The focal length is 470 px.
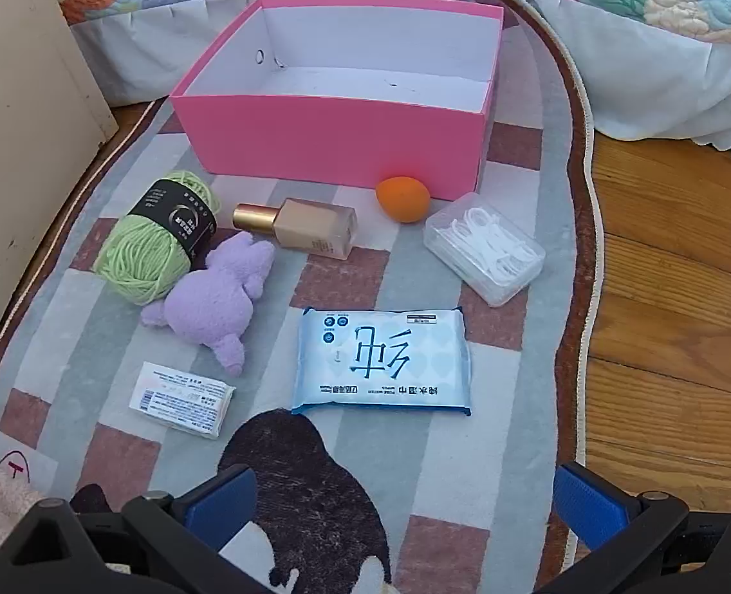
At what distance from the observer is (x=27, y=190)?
0.428m

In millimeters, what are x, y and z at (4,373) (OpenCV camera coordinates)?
(-369, 62, 379)

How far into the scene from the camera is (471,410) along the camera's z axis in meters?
0.326

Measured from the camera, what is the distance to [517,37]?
18.12 inches

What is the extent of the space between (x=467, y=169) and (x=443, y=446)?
0.736 feet

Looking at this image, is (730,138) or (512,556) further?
(730,138)

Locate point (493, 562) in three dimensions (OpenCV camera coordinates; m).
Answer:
(0.082, 0.173, 0.271)

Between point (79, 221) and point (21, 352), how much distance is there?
0.530ft

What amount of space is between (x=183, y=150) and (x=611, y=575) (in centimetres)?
55.7

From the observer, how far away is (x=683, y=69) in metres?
0.359

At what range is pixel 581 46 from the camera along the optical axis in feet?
1.355

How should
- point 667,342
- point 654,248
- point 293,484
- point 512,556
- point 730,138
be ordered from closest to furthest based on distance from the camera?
1. point 512,556
2. point 293,484
3. point 667,342
4. point 654,248
5. point 730,138

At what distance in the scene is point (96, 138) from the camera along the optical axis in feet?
1.718

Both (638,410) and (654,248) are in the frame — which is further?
(654,248)

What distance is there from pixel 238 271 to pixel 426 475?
210 mm

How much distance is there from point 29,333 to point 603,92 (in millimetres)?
646

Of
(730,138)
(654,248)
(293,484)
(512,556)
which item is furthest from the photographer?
(730,138)

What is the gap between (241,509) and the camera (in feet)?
0.372

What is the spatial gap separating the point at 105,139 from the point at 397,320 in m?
0.471

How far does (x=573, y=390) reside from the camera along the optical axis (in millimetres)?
328

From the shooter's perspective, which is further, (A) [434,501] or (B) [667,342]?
(B) [667,342]

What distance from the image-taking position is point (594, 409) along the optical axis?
32.2cm

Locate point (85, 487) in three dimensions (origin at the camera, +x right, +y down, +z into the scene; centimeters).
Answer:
(-23.0, 14.4, 31.6)
